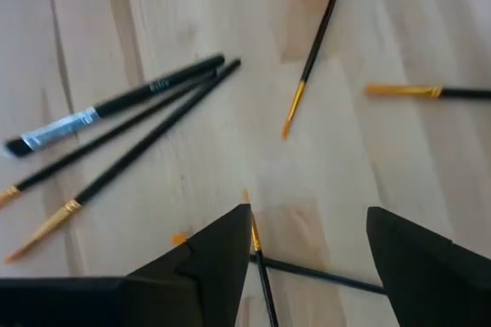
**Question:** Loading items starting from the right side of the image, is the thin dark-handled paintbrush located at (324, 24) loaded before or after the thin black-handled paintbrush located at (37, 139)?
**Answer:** before

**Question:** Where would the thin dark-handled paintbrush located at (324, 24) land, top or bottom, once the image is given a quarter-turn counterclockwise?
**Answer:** top

